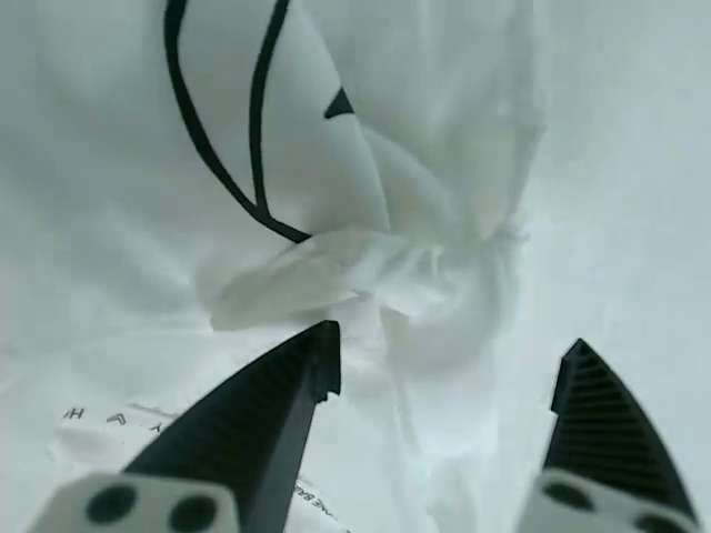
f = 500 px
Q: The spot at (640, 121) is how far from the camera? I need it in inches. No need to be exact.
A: 6 in
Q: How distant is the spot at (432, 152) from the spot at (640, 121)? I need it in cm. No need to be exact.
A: 7 cm
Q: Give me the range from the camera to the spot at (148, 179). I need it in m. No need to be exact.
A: 0.13 m
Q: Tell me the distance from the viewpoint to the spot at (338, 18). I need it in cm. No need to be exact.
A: 12 cm
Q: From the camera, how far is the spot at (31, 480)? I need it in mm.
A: 153 mm
